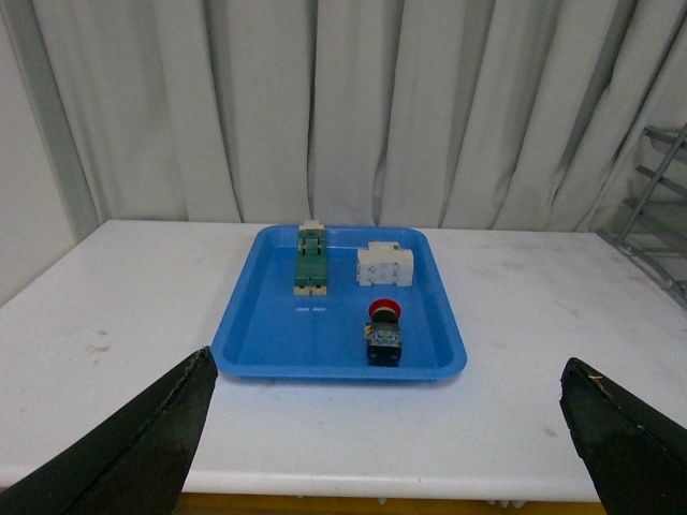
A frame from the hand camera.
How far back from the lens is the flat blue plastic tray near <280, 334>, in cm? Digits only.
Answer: 51.2
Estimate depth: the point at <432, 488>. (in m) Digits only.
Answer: 0.356
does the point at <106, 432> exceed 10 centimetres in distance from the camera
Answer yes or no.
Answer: No.
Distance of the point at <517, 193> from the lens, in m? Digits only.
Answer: 0.706
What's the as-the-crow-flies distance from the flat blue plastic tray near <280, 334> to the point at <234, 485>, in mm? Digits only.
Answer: 189
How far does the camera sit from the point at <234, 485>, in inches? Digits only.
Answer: 13.9
